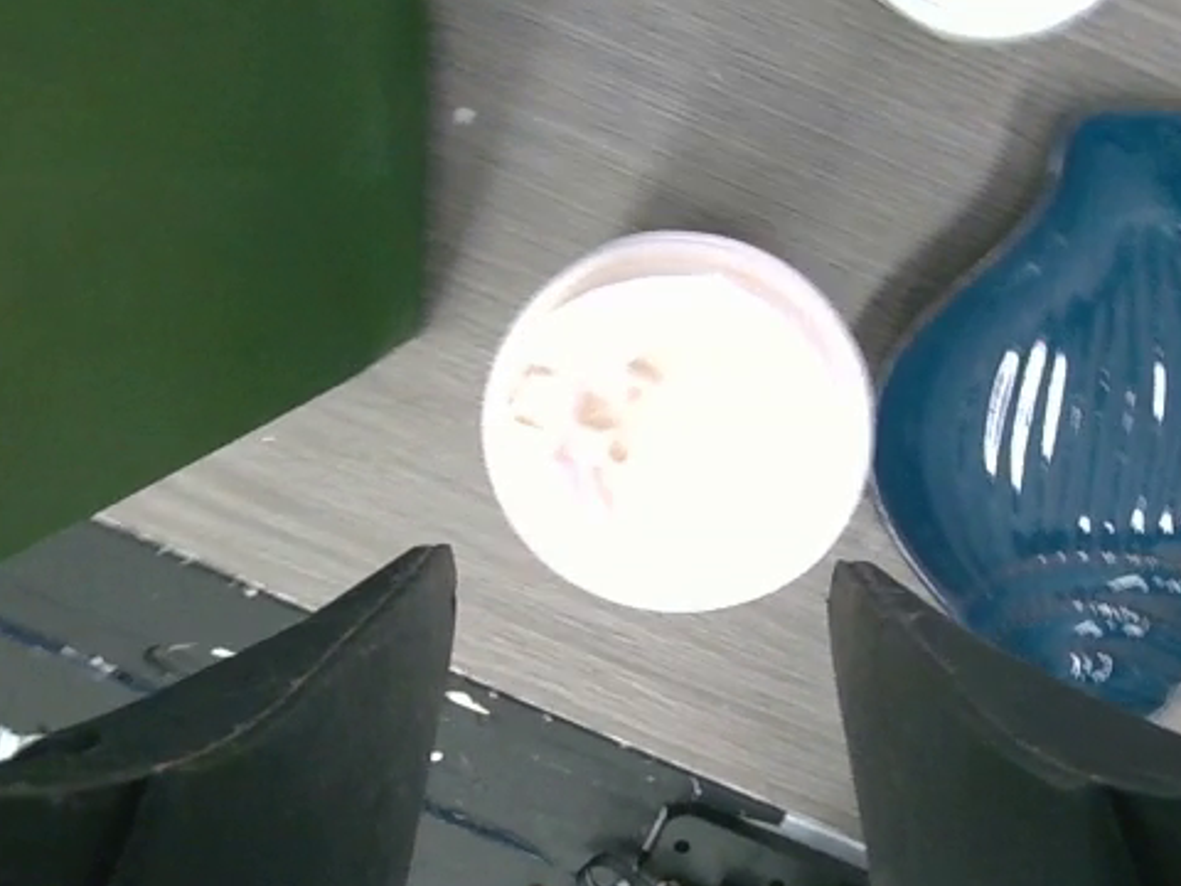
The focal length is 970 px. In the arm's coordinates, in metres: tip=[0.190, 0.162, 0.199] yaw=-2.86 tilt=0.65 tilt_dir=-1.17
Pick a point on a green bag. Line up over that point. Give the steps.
Green bag: at (146, 102)
Spot straight below the gripper: (672, 471)
Offset right in the image ~ -0.092 m
Offset up in the image ~ 0.075 m
Image right, in the arm's axes = (cos(yaw), sin(yaw)) = (cos(-2.86), sin(-2.86)) = (-0.961, -0.278)
Image up, in the arm's axes = (-sin(yaw), cos(yaw)) = (0.278, -0.961)
Move = offset right * image right + offset up * image up = -0.092 * (-0.961, -0.278) + 0.075 * (0.278, -0.961) = (0.109, -0.046) m
New position = tip + move = (0.190, 0.162) + (0.109, -0.046) = (0.299, 0.116) m
Distance to move = sqrt(0.109**2 + (-0.046)**2) = 0.118 m
Already lined up (within 0.02 m)? 0.118 >= 0.02, so no
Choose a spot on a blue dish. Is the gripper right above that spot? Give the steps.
Blue dish: at (1152, 409)
Spot straight below the gripper: (672, 471)
Offset right in the image ~ 0.148 m
Offset up in the image ~ -0.001 m
Image right, in the arm's axes = (cos(yaw), sin(yaw)) = (cos(-2.86), sin(-2.86)) = (-0.961, -0.278)
Image up, in the arm's axes = (-sin(yaw), cos(yaw)) = (0.278, -0.961)
Move = offset right * image right + offset up * image up = 0.148 * (-0.961, -0.278) + (-0.001) * (0.278, -0.961) = (-0.143, -0.040) m
New position = tip + move = (0.190, 0.162) + (-0.143, -0.040) = (0.047, 0.122) m
Distance to move = sqrt((-0.143)**2 + (-0.040)**2) = 0.148 m
Lined up (within 0.02 m)? 0.148 >= 0.02, so no
